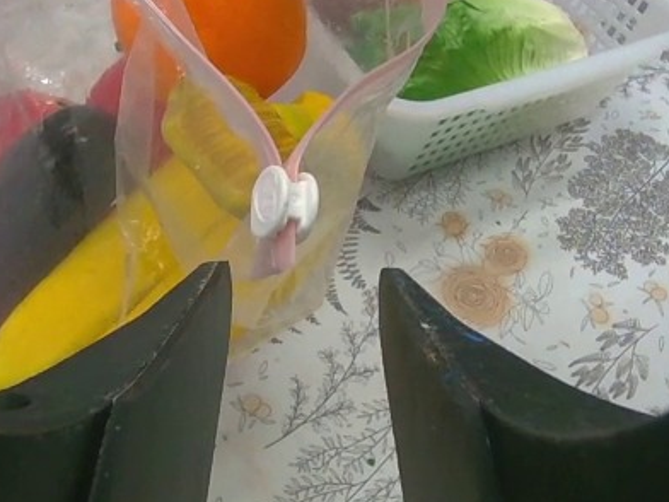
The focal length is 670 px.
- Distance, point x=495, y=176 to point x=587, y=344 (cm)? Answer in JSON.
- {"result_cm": 13.7}
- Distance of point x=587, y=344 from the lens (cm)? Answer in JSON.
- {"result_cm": 41.0}
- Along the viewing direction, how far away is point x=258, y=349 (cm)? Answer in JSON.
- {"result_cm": 38.4}
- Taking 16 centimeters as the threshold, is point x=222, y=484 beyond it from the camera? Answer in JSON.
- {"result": true}
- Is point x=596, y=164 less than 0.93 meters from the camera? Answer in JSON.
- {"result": true}
